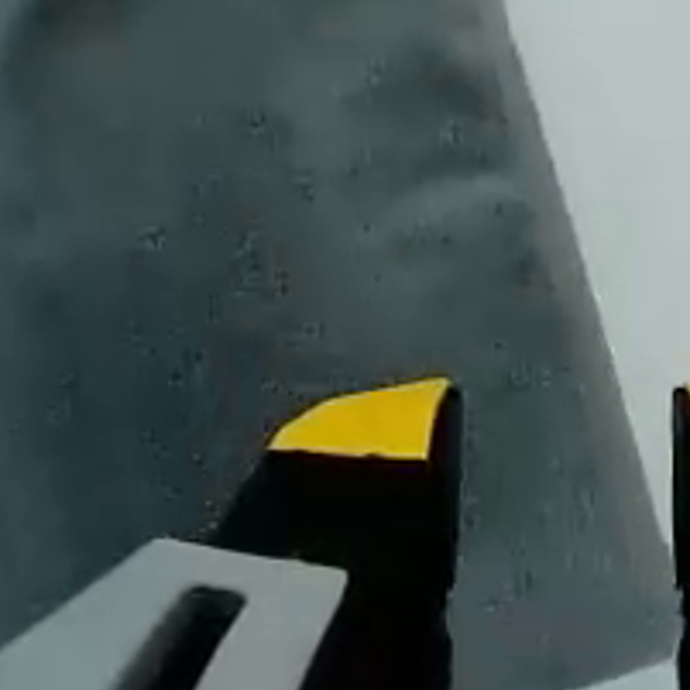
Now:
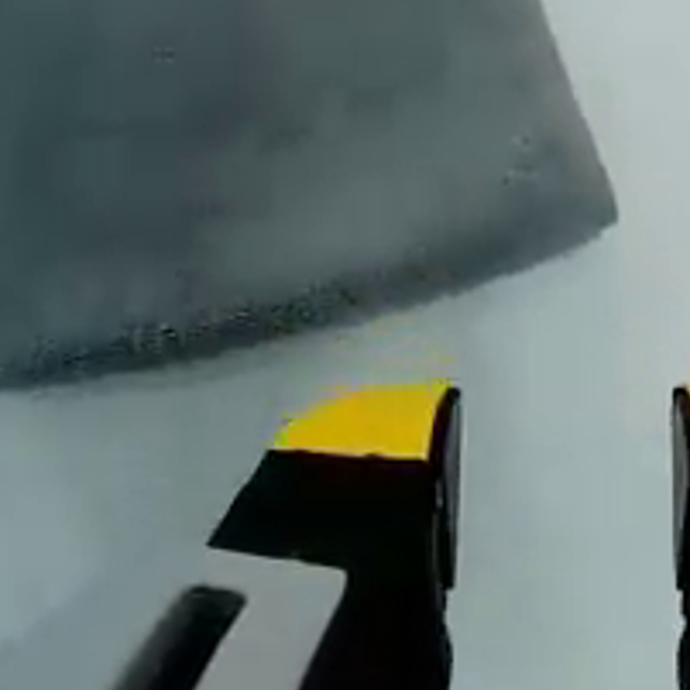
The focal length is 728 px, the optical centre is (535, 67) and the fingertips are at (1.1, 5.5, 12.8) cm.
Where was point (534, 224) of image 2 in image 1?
[592, 653]
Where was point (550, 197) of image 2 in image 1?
[613, 612]
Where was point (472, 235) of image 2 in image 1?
[523, 656]
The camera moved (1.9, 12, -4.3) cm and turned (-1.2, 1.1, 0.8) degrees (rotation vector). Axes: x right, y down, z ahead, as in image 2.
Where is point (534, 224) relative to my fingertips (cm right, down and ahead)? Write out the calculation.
In image 1: (592, 653)
Lens distortion: too large to triangulate
Depth ≈ 21.1 cm
Right of the camera = (x - centre x) × depth / focal length = (534 - 535) × 21.1 / 728 = 0.0 cm
Down from the camera = (y - centre y) × depth / focal length = (224 - 67) × 21.1 / 728 = 4.6 cm
From the fingertips = (right, down, depth) - fingertips = (0.0, 4.6, 21.1) - (1.1, 5.5, 12.8) = (-1.1, -0.9, 8.3) cm
Between the fingers? no
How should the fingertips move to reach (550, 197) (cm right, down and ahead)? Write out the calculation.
In image 1: (613, 612)
Lens distortion: too large to triangulate
Depth ≈ 21.4 cm
Right of the camera = (x - centre x) × depth / focal length = (550 - 535) × 21.4 / 728 = 0.4 cm
Down from the camera = (y - centre y) × depth / focal length = (197 - 67) × 21.4 / 728 = 3.8 cm
From the fingertips = (right, down, depth) - fingertips = (0.4, 3.8, 21.4) - (1.1, 5.5, 12.8) = (-0.7, -1.7, 8.6) cm
Between the fingers? no
